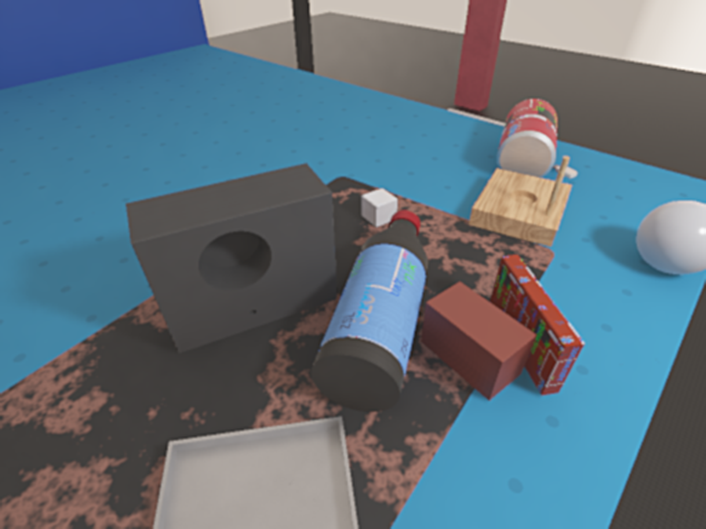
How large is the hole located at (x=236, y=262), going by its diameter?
2.1 inches.
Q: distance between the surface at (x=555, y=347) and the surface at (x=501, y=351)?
1.4 inches.
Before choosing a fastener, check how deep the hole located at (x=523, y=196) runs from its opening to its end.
0.3 inches.
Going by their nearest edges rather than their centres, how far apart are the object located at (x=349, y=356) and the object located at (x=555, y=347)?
2.2 inches.
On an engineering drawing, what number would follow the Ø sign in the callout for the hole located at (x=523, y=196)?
1.1 inches.
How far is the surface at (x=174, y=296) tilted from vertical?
0°.
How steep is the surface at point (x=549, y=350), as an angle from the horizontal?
90°.
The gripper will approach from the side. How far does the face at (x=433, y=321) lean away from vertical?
0°.
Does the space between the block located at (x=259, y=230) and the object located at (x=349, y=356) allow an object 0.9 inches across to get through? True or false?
False.
